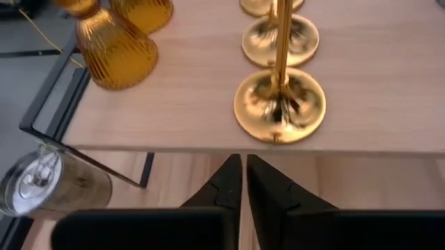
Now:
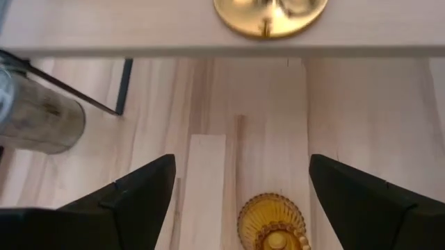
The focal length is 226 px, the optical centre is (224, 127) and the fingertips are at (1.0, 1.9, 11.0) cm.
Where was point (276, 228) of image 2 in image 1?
out of view
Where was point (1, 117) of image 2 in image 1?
[47, 193]
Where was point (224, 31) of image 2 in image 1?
[243, 136]
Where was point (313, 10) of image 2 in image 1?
[315, 122]
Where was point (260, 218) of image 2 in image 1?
out of view
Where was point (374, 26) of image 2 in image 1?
[365, 134]
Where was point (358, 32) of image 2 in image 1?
[352, 139]
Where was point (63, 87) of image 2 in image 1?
[98, 166]
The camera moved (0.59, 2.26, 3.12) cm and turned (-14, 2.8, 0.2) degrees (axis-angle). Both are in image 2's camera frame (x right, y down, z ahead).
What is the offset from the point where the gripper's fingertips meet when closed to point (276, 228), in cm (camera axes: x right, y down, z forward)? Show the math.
In image 1: out of view, so can't triangulate
Depth by eye ≈ 15.9 cm
Right of the camera = (x − centre x) × depth / focal length = (276 − 224) × 15.9 / 226 = 3.7 cm
Down from the camera = (y − centre y) × depth / focal length = (228 − 127) × 15.9 / 226 = 7.1 cm
Offset = (right, down, depth) − fingertips = (3.7, 7.1, 15.9) − (1.0, 1.9, 11.0) = (2.7, 5.2, 4.9) cm
Between the fingers? no
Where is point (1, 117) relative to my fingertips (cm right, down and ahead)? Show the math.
In image 1: (47, 193)
Lens distortion: small
Without the rotation = (47, 193) rotated by (14, -2.8, -0.2) degrees = (36, 138)
Disparity in x = 36 − 1 = 35 px
Pixels from centre = 36 − 224 = -188 px
Depth = (focal length × move right − pixels from centre × move ahead) / disparity = (226 × 0.59 − (-188) × 3.12) / 35 = (133.34 − (-586.56)) / 35 = 719.9 / 35 = 20.6 cm
Right of the camera ≈ -20.6 cm
Down from the camera ≈ -0.9 cm
Offset = (right, down, depth) − fingertips = (-20.6, -0.9, 20.6) − (1.0, 1.9, 11.0) = (-21.6, -2.8, 9.6) cm
Between the fingers? no
